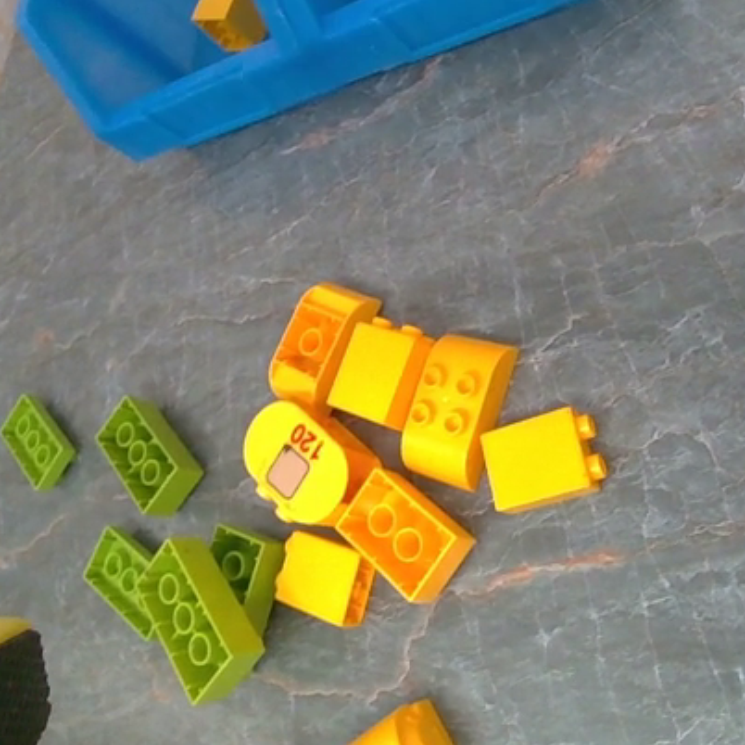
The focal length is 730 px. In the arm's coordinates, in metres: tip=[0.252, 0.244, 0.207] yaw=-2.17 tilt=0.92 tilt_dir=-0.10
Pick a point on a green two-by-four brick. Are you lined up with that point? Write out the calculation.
Green two-by-four brick: at (212, 643)
Where the gripper would land if lowered straight down: (693, 630)
Offset right in the picture ≈ -0.180 m
Offset up in the picture ≈ -0.006 m
Picture right, in the arm's axes = (cos(yaw), sin(yaw)) = (cos(-2.17), sin(-2.17)) = (-0.564, -0.826)
Picture up, in the arm's axes = (-sin(yaw), cos(yaw)) = (0.826, -0.564)
Move = offset right * picture right + offset up * picture up = -0.180 * (-0.564, -0.826) + (-0.006) * (0.826, -0.564) = (0.097, 0.152) m
Goal = tip + move = (0.252, 0.244) + (0.097, 0.152) = (0.349, 0.396) m
Distance to move = sqrt(0.097^2 + 0.152^2) = 0.180 m
Lined up (within 0.02 m)? 0.180 >= 0.02, so no
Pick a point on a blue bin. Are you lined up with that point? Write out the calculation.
Blue bin: at (104, 13)
Where the gripper would land if lowered straight down: (693, 630)
Offset right in the picture ≈ -0.269 m
Offset up in the picture ≈ 0.338 m
Picture right, in the arm's axes = (cos(yaw), sin(yaw)) = (cos(-2.17), sin(-2.17)) = (-0.564, -0.826)
Picture up, in the arm's axes = (-sin(yaw), cos(yaw)) = (0.826, -0.564)
Move = offset right * picture right + offset up * picture up = -0.269 * (-0.564, -0.826) + 0.338 * (0.826, -0.564) = (0.431, 0.032) m
Goal = tip + move = (0.252, 0.244) + (0.431, 0.032) = (0.683, 0.276) m
Distance to move = sqrt(0.431^2 + 0.032^2) = 0.432 m
Lined up (within 0.02 m)? 0.432 >= 0.02, so no
